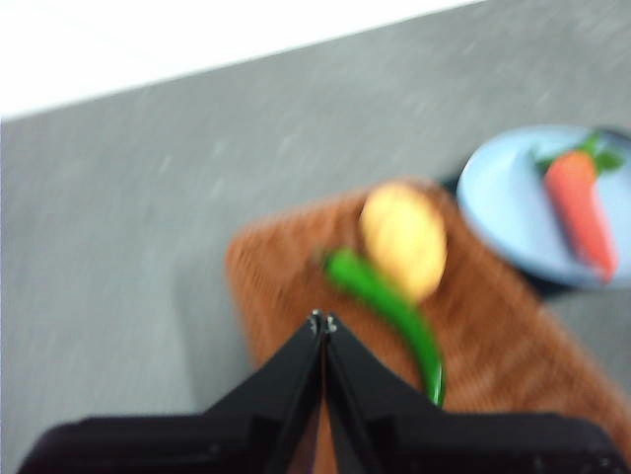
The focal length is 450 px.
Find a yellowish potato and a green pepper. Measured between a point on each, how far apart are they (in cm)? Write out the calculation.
Yellowish potato: at (401, 226), depth ≈ 34.9 cm
Green pepper: at (349, 272), depth ≈ 36.4 cm
Offset across the image ≈ 5.4 cm
Depth offset = 36.4 - 34.9 = 1.5 cm
Straight-line distance = √(offset across the image² + depth offset²) = √(5.4² + 1.5²) = 5.6 cm
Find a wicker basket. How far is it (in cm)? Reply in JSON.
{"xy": [511, 359], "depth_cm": 32.1}
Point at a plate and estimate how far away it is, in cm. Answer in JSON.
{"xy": [505, 202], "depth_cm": 44.4}
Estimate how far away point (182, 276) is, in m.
0.43
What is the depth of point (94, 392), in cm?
36.4
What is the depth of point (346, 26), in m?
0.71
